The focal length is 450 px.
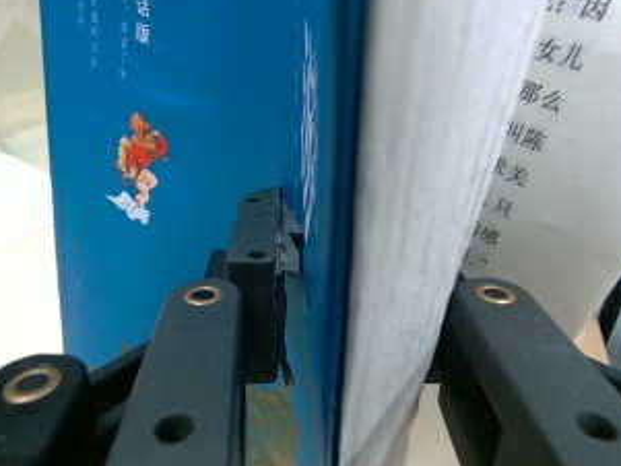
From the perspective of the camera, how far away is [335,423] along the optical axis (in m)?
0.074

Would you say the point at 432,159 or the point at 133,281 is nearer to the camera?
the point at 432,159

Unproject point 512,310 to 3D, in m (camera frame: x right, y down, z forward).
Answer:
(0.033, 0.013, 0.074)

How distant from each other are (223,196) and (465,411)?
0.085m

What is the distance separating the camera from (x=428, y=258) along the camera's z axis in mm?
64

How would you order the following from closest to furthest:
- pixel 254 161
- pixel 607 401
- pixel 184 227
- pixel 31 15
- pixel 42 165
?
pixel 607 401
pixel 254 161
pixel 184 227
pixel 31 15
pixel 42 165

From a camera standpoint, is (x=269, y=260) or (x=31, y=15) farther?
(x=31, y=15)

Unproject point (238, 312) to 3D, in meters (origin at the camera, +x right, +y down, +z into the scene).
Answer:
(-0.012, 0.013, 0.071)

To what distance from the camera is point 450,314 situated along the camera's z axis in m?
0.079

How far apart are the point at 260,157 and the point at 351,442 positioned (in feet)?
0.235

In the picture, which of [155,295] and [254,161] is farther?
[155,295]

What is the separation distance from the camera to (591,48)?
0.108m

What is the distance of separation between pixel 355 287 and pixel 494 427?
0.033 meters

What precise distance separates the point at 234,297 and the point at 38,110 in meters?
0.331

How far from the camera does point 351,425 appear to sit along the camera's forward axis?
7.3 cm

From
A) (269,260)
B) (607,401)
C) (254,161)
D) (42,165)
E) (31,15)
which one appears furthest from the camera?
(42,165)

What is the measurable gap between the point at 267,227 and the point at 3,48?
329 mm

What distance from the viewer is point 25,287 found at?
0.857ft

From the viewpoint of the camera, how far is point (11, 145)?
36.2 cm

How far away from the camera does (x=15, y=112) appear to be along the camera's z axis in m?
0.339

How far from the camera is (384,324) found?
0.066 m

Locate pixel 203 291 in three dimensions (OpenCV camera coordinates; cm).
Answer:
(-1.9, 1.0, 7.7)

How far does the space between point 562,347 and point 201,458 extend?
0.050m
